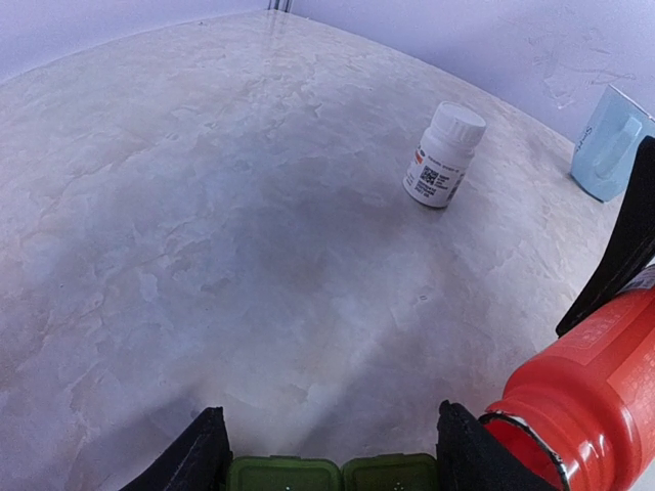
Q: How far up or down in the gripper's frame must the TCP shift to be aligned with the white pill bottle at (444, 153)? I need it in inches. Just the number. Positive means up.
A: +2.0
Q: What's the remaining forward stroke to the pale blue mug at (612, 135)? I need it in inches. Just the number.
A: 8.5
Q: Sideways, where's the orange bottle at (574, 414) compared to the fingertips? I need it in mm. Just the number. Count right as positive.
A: +56
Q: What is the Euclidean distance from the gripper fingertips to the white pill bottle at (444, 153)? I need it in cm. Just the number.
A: 15.2
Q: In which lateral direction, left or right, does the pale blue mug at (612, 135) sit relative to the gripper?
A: right
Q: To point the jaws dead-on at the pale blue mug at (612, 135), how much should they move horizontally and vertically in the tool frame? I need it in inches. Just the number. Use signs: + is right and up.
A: (+10.7, +2.7)
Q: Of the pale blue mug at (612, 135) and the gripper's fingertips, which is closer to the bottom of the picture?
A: the gripper's fingertips
